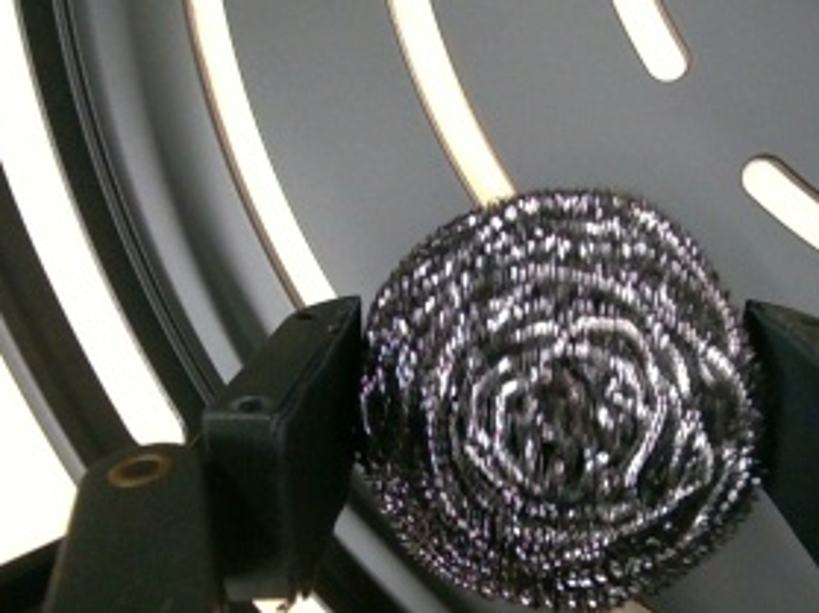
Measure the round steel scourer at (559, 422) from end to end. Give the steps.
True span ≈ 5.0 cm
Opposite edges: (559, 192), (559, 605)
Span in pixels = 605 - 192 = 413 px
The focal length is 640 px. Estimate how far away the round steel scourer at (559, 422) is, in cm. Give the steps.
Depth = focal length × true span / span in pixels = 640 × 5.0 / 413 = 7.7 cm
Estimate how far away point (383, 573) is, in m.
0.112
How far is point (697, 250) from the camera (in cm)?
7.8
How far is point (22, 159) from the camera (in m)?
0.134
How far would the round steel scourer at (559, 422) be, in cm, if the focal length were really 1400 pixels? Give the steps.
Depth = focal length × true span / span in pixels = 1400 × 5.0 / 413 = 16.9 cm
